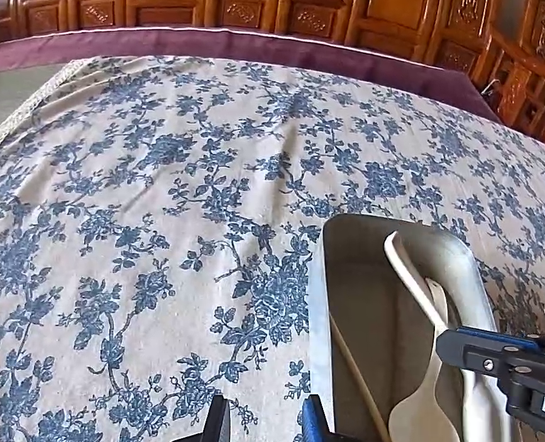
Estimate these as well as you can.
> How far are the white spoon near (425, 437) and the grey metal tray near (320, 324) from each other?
approximately 4 inches
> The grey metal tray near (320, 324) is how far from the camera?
approximately 9 inches
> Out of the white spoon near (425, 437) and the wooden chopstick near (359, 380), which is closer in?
the white spoon
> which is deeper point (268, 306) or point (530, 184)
point (530, 184)
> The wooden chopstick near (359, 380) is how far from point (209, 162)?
approximately 10 inches
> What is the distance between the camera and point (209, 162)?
approximately 15 inches
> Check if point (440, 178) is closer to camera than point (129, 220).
no
